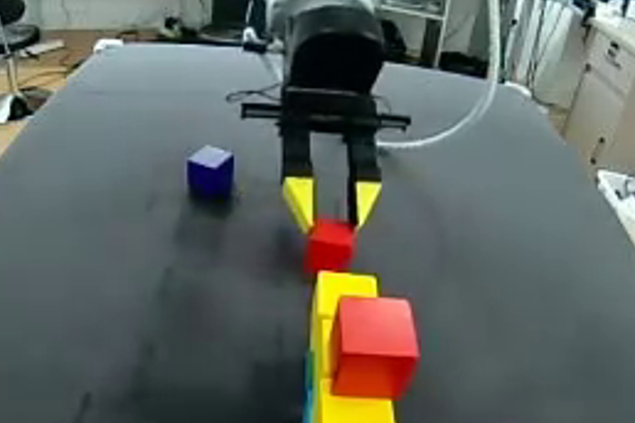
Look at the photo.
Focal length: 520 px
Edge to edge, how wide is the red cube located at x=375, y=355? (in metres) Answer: 0.034 metres
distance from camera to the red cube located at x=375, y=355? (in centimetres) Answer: 19.2 centimetres
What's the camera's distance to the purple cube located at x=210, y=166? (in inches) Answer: 17.3 inches
